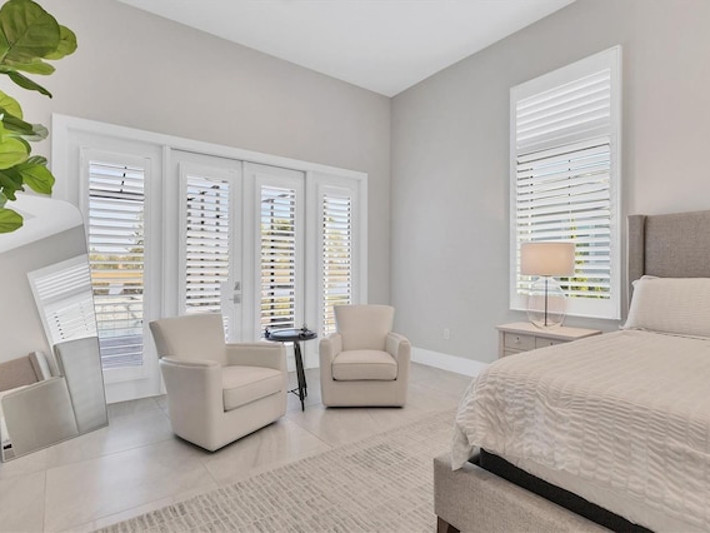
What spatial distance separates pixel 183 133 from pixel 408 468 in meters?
3.46

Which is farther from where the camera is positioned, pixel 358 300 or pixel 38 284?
pixel 358 300

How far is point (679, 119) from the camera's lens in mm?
2885

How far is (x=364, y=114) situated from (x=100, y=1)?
285 centimetres

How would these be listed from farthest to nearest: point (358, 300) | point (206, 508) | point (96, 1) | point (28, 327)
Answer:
point (358, 300) > point (96, 1) > point (28, 327) > point (206, 508)

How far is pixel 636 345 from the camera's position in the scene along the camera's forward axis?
2025 millimetres

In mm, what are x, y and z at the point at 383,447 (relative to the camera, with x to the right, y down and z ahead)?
(184, 1165, 2652)

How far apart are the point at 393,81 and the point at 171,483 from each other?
4.69m

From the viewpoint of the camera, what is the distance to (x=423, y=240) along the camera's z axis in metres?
5.03

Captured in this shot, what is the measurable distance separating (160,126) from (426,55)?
2.81 m

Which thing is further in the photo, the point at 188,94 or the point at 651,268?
the point at 188,94

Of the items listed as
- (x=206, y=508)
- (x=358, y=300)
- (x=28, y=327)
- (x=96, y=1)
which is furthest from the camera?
(x=358, y=300)

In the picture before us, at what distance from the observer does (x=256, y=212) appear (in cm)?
435

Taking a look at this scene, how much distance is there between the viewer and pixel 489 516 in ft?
4.94

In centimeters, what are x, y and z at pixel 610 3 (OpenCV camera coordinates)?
(207, -212, 326)

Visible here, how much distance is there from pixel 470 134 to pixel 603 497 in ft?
12.7

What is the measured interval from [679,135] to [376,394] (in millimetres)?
2966

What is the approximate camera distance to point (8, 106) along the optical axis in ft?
2.86

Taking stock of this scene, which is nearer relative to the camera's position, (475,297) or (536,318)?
(536,318)

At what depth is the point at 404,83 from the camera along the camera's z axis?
511cm

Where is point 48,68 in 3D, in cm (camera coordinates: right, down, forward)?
(-60, -39, 82)

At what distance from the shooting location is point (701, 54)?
2.78 metres

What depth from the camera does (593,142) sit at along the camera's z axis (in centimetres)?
335
